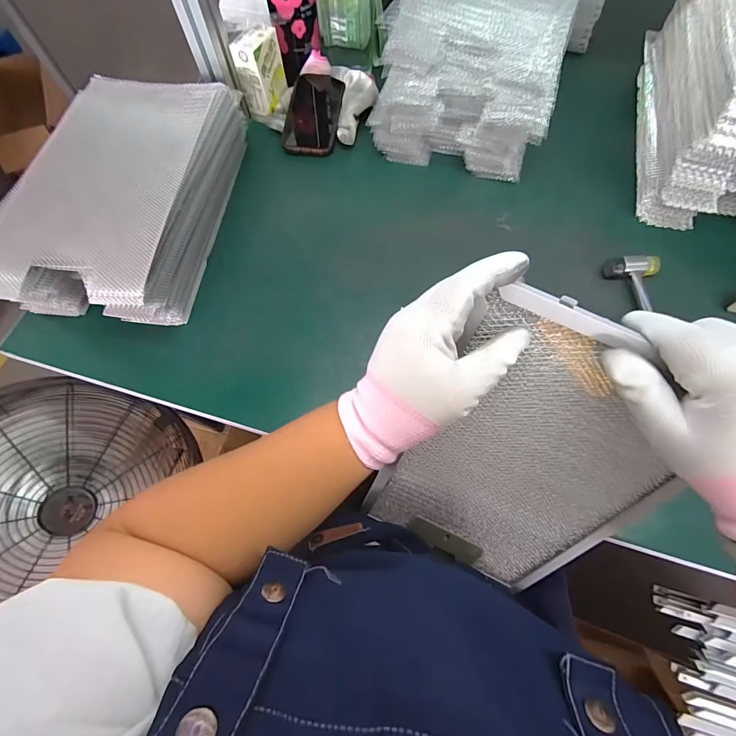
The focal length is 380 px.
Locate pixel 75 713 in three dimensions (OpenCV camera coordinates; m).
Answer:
(-0.108, 0.127, 0.138)

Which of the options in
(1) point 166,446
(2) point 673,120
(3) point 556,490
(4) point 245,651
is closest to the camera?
(4) point 245,651

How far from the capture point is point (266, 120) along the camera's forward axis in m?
0.595

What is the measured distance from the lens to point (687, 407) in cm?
21.3

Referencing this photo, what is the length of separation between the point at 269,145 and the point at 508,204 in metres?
0.380

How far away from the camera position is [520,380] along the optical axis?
0.909 feet

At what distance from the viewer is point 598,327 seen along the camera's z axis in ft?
0.759

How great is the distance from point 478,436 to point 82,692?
280mm

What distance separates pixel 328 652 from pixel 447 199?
1.929 ft

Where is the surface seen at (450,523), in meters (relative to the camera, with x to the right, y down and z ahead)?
(0.093, 0.176, 0.424)

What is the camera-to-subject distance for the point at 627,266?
1.534 ft

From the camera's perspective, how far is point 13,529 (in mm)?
631

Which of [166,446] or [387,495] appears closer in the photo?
[387,495]

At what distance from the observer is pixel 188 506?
0.256 m

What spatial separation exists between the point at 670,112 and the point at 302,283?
0.533 meters

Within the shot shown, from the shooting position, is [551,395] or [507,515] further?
[507,515]

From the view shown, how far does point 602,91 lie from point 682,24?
11.3cm

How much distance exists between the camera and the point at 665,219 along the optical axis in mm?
511

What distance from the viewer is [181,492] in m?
0.261

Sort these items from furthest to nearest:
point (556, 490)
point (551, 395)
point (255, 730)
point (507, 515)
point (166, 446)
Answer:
point (166, 446) > point (507, 515) > point (556, 490) > point (551, 395) > point (255, 730)

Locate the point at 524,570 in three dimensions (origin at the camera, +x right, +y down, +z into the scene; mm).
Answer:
(174, 225, 417)

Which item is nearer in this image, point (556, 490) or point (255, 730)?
point (255, 730)

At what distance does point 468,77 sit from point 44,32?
173.6 centimetres
